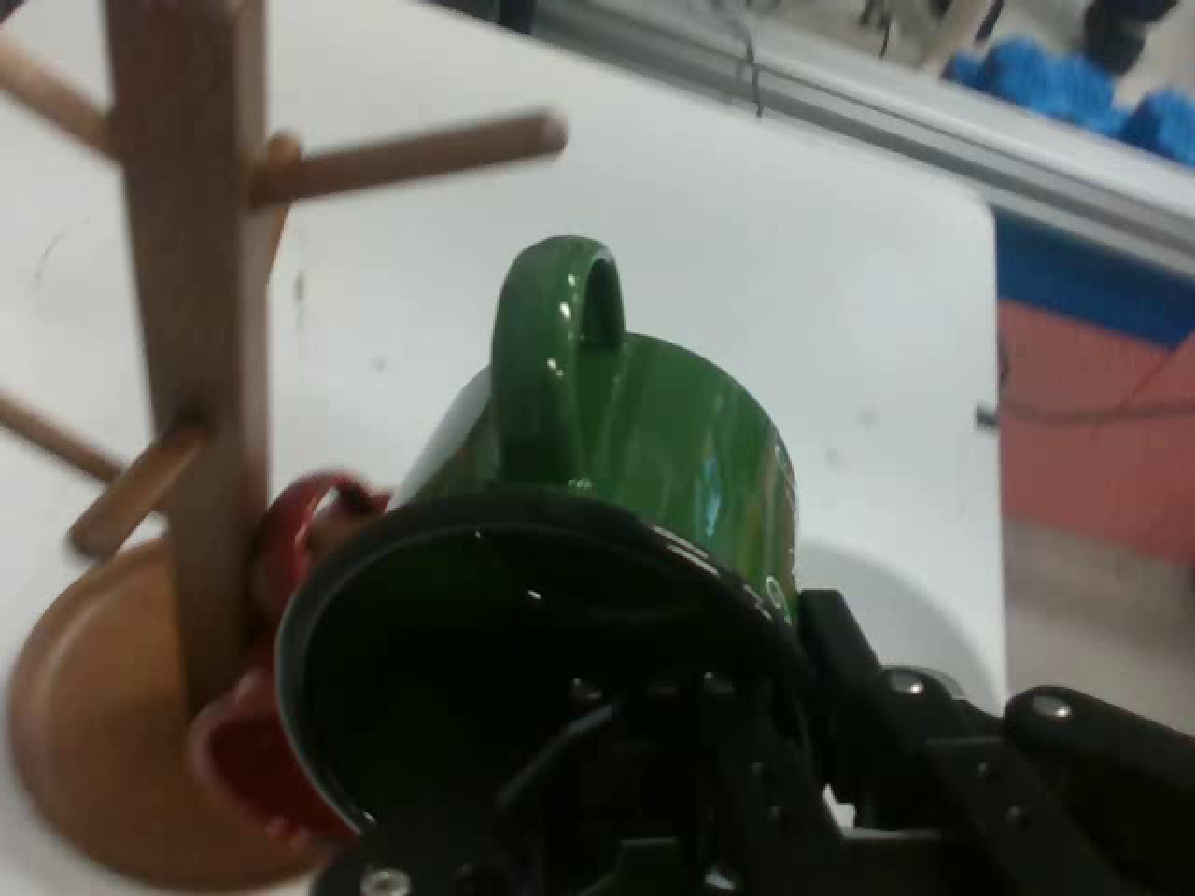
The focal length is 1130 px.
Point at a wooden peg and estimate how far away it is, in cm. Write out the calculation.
Position in the image: (533, 135)
Opposite edges: (252, 184), (565, 132)
Span in the image = sqrt((565 - 252)^2 + (184 - 132)^2) = 317 px
Real span ≈ 6.1 cm
Depth = focal length * real span / span in the image = 1130 * 6.1 / 317 = 21.7 cm
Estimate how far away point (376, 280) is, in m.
0.594
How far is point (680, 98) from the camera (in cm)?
75.7
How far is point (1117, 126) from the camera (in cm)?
102.4
